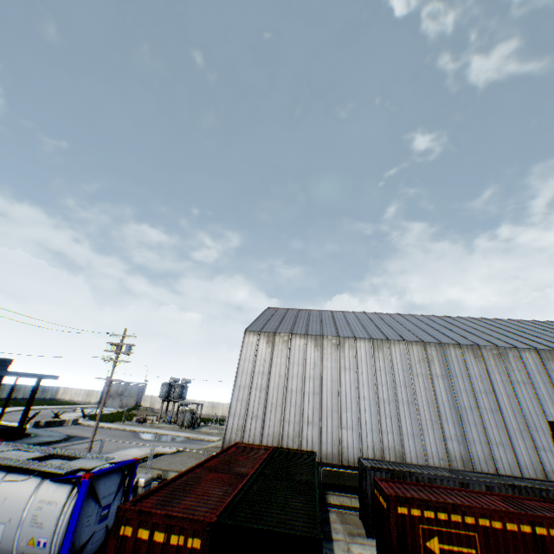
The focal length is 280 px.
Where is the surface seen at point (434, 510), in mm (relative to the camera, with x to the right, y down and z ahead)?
(5712, 8435, 10016)

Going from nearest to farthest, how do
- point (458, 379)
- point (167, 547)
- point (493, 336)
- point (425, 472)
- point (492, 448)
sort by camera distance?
point (167, 547)
point (425, 472)
point (492, 448)
point (458, 379)
point (493, 336)

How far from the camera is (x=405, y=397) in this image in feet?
70.6

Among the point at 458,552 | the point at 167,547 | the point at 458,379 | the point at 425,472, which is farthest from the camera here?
the point at 458,379

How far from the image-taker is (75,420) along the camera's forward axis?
3912 centimetres

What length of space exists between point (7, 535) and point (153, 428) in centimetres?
3737

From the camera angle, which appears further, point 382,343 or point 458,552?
point 382,343

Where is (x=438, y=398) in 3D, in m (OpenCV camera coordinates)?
(12.39, 9.34, 21.27)

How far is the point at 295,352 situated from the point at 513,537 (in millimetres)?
16505

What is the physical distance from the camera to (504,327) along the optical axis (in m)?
30.1

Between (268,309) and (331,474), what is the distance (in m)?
21.0

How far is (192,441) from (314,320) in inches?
869

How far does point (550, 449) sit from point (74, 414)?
207 ft

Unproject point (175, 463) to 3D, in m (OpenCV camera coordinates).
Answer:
(-7.90, 14.49, 21.52)

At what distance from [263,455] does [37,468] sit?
997 cm

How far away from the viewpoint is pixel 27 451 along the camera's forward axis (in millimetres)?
11609

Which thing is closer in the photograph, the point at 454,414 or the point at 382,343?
the point at 454,414

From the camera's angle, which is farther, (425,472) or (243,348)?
(243,348)

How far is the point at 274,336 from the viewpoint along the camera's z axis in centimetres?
2566

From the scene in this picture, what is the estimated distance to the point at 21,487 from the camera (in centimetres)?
945

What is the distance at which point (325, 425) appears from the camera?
20.9 metres

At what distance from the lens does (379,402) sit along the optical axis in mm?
21500

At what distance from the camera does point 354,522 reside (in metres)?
15.2
